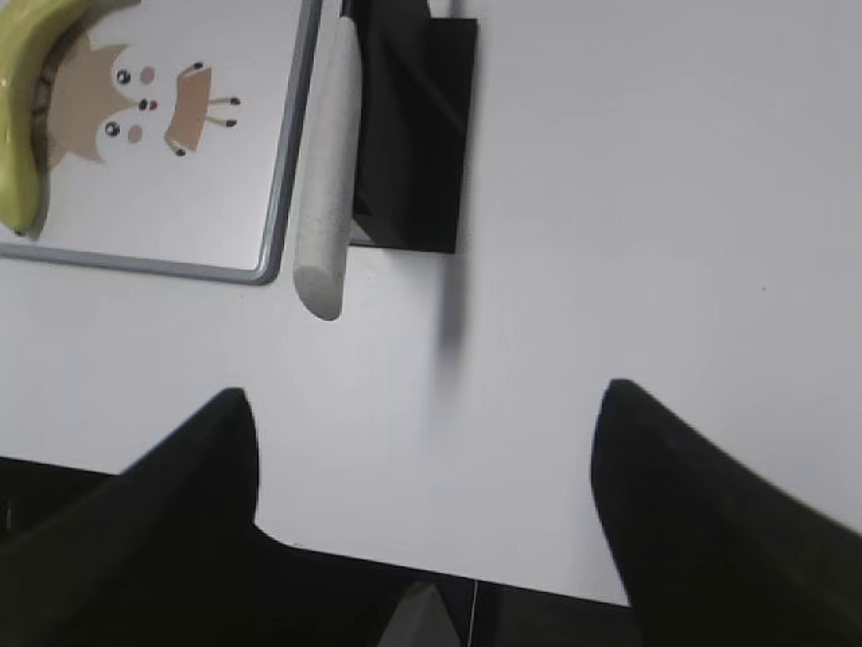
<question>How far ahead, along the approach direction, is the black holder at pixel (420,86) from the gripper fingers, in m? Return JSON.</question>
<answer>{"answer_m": 0.273}</answer>
